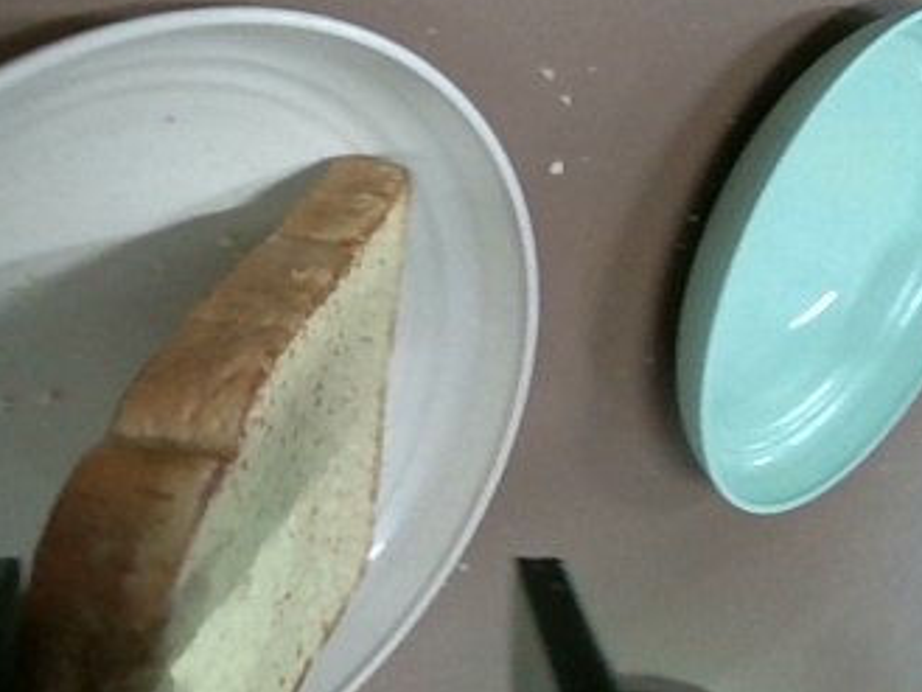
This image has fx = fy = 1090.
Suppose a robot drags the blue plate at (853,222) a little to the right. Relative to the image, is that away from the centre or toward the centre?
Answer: away from the centre
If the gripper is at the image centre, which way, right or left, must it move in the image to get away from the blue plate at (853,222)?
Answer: left
